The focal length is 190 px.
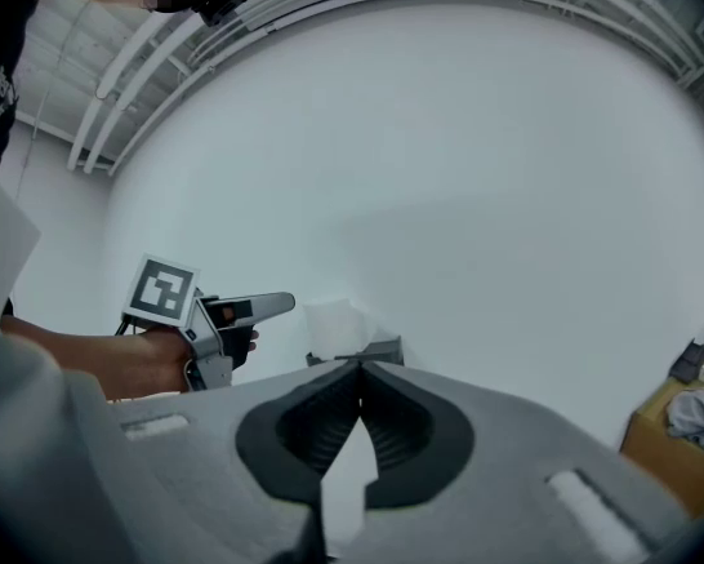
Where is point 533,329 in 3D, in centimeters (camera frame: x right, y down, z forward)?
(37.7, 10.7, 31.6)

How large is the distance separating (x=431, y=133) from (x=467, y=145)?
9.0cm

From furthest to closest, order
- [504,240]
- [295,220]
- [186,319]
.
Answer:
1. [295,220]
2. [504,240]
3. [186,319]

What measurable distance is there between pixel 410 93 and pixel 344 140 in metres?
0.237

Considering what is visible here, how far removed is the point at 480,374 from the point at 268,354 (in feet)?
1.594

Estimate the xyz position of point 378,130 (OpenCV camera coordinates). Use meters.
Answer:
(0.065, -0.374, 0.402)

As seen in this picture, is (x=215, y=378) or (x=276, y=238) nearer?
(x=215, y=378)

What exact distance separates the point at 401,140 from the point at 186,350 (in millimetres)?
547

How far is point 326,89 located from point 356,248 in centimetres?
53.3

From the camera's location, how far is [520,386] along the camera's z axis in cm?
31.8

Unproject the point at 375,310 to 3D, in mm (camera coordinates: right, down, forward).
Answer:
(49, 59, 398)

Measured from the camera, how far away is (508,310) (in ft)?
1.087

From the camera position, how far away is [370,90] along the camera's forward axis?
40.9cm

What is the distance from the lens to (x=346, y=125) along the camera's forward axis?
0.423 m

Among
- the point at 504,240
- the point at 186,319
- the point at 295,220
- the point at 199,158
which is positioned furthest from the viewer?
the point at 199,158

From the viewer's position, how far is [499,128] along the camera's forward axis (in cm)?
32.6

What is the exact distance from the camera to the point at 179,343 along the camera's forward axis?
15.8 cm

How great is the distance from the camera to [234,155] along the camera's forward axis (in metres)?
0.518

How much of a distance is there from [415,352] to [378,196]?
34.0 centimetres

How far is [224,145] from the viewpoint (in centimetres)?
53.5

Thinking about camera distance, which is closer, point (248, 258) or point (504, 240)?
point (504, 240)

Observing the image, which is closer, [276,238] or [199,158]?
[276,238]

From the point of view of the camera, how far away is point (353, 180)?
0.414 metres
